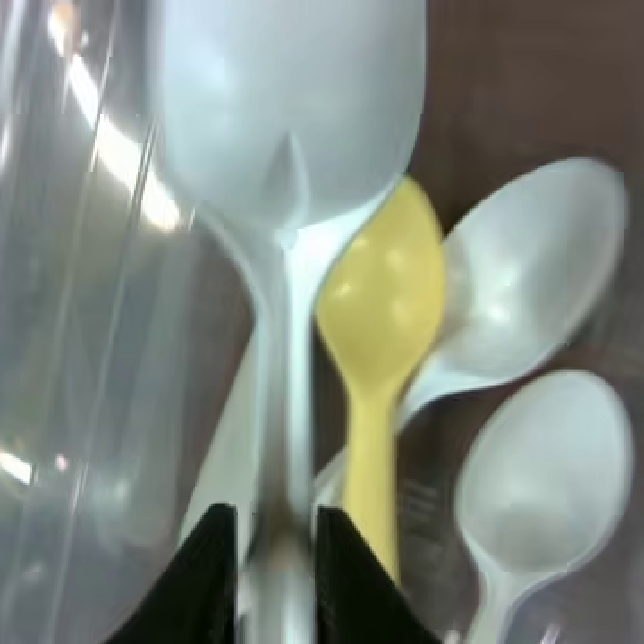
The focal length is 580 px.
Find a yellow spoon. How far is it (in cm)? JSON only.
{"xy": [381, 294], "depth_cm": 15.1}
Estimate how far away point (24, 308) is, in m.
0.21
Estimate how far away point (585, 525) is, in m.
0.14
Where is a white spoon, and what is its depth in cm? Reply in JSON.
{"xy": [550, 466], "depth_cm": 14.4}
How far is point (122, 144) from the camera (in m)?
0.19
